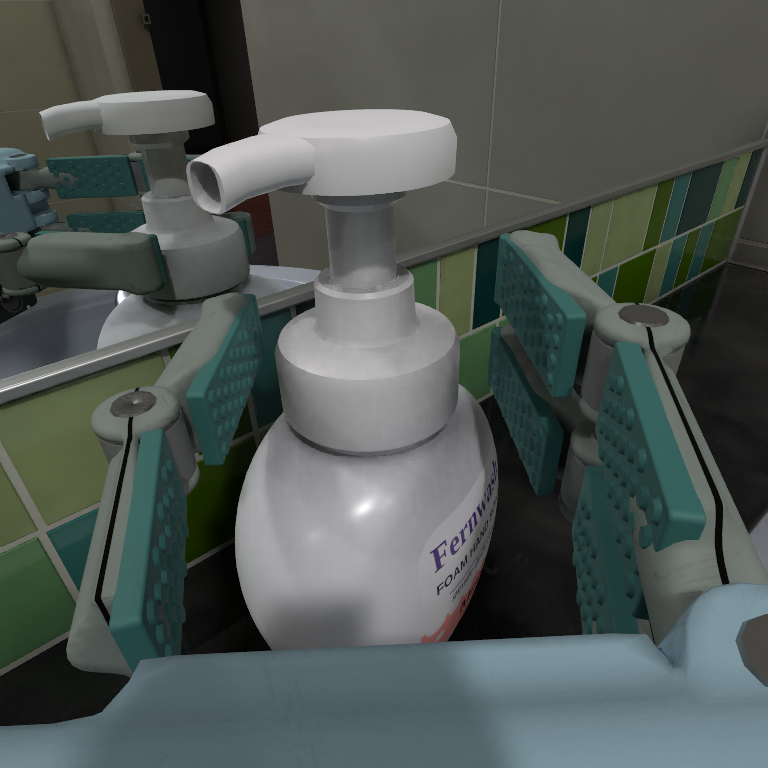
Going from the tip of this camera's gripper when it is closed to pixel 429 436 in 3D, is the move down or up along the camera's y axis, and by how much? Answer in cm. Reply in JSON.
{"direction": "down", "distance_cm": 2.2}

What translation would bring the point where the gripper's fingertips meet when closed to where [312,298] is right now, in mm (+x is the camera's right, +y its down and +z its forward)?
(-25, -22, 62)

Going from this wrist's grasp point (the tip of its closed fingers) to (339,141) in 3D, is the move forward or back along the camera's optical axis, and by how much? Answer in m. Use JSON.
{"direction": "back", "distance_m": 0.037}

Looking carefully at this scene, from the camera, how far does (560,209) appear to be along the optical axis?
268 millimetres

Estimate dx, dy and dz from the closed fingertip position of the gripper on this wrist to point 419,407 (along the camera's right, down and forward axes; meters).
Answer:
(0.010, 0.014, -0.007)

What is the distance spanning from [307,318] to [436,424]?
4.3 centimetres

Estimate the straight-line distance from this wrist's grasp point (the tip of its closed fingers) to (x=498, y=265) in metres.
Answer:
0.04

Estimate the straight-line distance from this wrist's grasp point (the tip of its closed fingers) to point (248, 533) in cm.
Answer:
5.7

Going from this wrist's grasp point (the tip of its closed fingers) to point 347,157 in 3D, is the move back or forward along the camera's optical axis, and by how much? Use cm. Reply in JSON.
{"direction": "back", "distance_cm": 3.7}

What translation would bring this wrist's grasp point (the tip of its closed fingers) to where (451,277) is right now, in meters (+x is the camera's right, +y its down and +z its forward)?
(0.032, -0.039, 0.109)

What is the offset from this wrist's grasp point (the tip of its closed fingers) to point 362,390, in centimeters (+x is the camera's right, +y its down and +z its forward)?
(-0.3, 1.0, -1.3)

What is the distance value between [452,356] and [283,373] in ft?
0.13

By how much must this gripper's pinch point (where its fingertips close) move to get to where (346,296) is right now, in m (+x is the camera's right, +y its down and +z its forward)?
(-0.007, -0.011, -0.012)

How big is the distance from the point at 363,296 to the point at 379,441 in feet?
0.11

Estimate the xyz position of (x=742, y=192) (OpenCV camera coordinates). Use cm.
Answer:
(28.9, -15.4, 42.5)

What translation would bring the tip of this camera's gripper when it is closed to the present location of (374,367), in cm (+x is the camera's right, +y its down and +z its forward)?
(-0.1, 0.5, -1.2)

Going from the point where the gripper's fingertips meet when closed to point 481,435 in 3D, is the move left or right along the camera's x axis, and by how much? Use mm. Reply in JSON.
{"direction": "right", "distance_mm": 29}

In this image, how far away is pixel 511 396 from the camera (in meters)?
0.13

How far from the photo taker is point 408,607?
13.2 centimetres

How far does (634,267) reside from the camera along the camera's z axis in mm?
355
